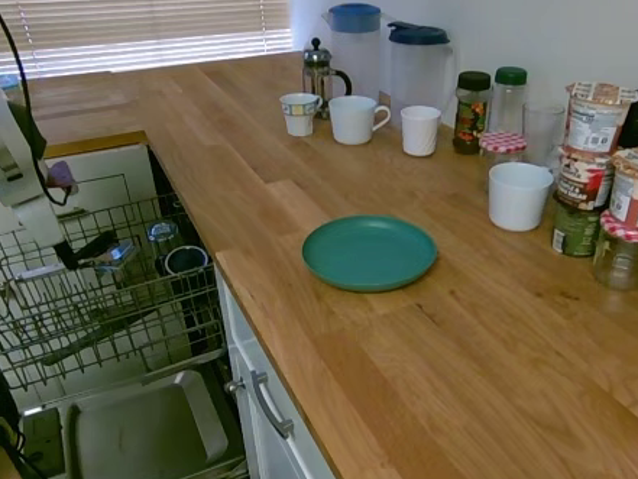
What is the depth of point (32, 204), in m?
0.85
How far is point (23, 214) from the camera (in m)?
0.84
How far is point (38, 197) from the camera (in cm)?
85.1
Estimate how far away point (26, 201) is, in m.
0.84
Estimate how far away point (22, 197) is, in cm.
83.6
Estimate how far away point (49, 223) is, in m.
0.86
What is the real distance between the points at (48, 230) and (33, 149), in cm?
14.2
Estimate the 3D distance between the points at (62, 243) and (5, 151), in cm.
25.3
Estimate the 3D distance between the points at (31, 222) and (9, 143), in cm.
14.2
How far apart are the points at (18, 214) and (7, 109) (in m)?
0.16
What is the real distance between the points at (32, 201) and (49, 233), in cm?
5.4
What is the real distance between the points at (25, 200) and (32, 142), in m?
0.11
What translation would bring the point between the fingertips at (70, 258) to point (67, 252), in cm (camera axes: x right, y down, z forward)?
0.7, -1.0, -2.2
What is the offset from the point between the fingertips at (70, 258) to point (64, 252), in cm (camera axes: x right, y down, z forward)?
0.3, -1.0, -2.5
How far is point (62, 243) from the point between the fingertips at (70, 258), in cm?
4.6
